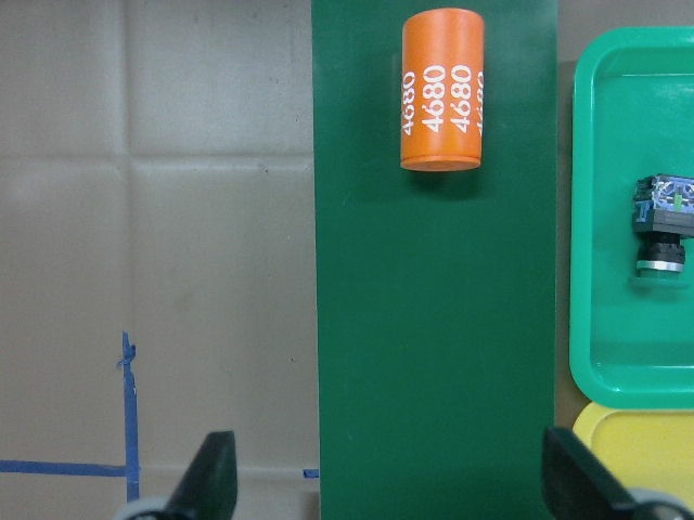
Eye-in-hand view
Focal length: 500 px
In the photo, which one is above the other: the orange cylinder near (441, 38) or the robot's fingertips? the orange cylinder near (441, 38)
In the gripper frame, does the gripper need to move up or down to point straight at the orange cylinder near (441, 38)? up
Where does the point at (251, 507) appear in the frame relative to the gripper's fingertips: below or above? below
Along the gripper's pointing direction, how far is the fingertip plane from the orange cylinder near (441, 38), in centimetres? around 12.5 centimetres
